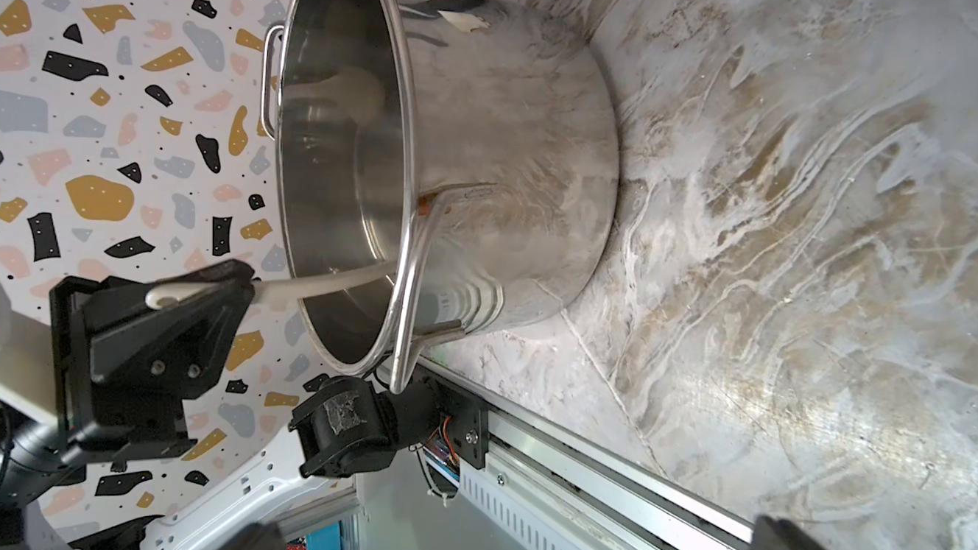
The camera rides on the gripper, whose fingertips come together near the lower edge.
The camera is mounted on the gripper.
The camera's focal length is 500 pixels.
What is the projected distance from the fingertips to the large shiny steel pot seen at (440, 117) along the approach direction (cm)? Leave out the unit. 18.9
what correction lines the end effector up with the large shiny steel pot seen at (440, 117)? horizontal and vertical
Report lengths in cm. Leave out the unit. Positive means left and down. +4.2, -3.8
